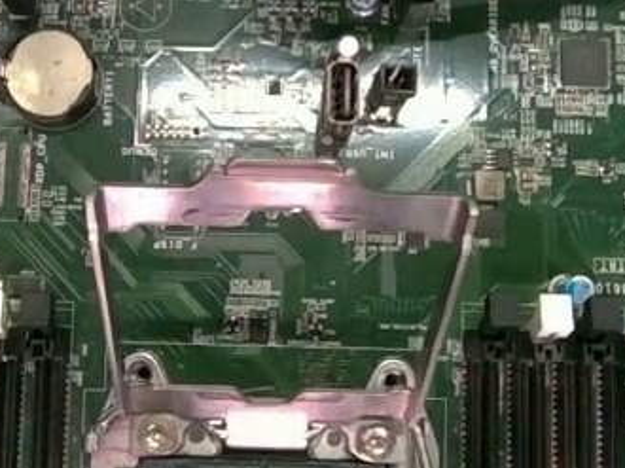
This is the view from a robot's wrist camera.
Input: Can the hand, opened 1 cm, get around the coin battery near (50, 74)? Yes or no?
Output: no
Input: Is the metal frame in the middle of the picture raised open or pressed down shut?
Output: The metal frame is raised open.
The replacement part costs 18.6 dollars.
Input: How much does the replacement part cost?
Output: 18.6 dollars
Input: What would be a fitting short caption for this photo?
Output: Close-up of a green computer motherboard
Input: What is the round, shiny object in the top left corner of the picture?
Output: It is a coin cell battery.
